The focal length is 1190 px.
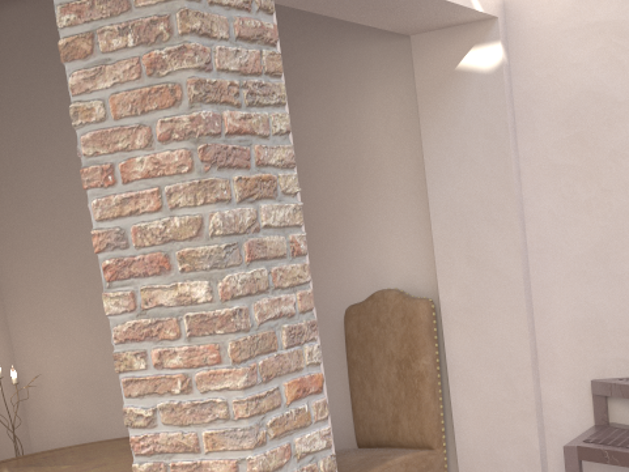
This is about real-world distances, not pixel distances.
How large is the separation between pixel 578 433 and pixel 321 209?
1.54 metres

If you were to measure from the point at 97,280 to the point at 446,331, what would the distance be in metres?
1.95

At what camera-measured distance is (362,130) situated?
17.7ft

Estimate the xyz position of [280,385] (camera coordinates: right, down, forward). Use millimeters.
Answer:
(-93, 392, 3184)

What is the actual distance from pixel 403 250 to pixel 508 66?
88cm

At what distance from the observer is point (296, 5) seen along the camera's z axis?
4306mm

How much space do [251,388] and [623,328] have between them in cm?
231

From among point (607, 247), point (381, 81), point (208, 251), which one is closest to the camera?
point (208, 251)

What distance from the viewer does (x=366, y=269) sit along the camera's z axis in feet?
17.8

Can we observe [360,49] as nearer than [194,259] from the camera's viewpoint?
No

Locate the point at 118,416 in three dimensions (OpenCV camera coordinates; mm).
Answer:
(-1018, 920, 6154)

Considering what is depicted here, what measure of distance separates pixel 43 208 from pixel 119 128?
327 centimetres

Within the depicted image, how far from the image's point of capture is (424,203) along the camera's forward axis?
5.28 metres

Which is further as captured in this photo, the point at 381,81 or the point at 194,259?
the point at 381,81

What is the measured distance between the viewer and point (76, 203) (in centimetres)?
618

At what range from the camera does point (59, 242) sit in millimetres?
6255

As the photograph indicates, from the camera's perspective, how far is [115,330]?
10.5ft

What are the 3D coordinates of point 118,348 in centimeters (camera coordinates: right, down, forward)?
(-52, 30, 320)

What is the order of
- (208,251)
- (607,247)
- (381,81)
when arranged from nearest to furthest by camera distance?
1. (208,251)
2. (607,247)
3. (381,81)

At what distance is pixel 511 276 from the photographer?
5004 mm

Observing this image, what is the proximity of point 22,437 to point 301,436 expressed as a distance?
3564 millimetres

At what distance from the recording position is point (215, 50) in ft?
10.2

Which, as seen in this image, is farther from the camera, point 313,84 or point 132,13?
point 313,84
